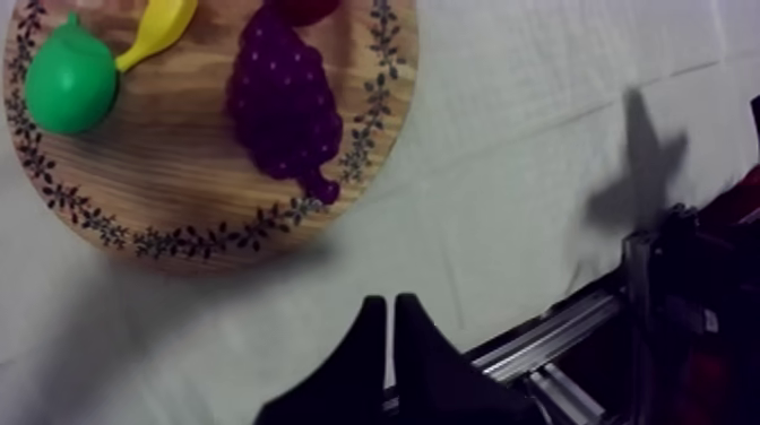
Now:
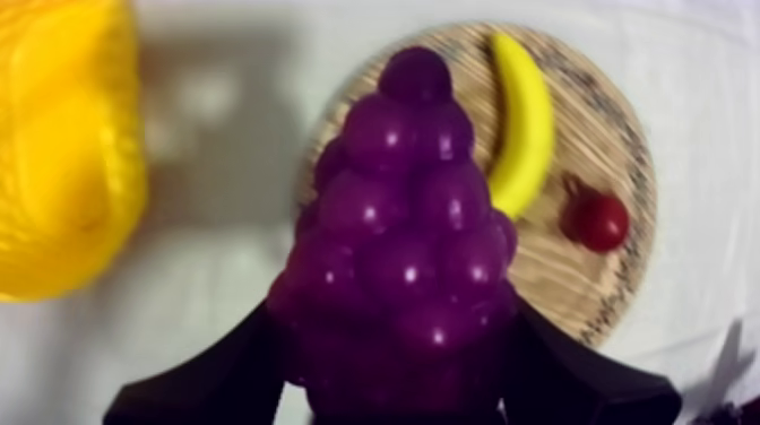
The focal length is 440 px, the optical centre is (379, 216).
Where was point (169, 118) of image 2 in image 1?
out of view
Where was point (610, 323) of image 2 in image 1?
[395, 114]
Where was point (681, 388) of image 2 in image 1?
[584, 194]
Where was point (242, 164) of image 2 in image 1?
out of view
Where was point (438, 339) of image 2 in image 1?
moved
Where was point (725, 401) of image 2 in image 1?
[669, 207]
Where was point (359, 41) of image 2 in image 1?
out of view
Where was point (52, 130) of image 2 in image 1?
out of view
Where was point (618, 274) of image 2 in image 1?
[373, 46]
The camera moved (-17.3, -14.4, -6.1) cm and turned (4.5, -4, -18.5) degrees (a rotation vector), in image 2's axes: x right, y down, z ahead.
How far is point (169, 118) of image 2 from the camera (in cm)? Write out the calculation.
Same point in image 1: out of view, so can't triangulate
Depth ≈ 30.8 cm
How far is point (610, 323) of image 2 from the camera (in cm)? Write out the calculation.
Same point in image 1: (395, 114)
Lens distortion: too large to triangulate
Depth ≈ 37.6 cm
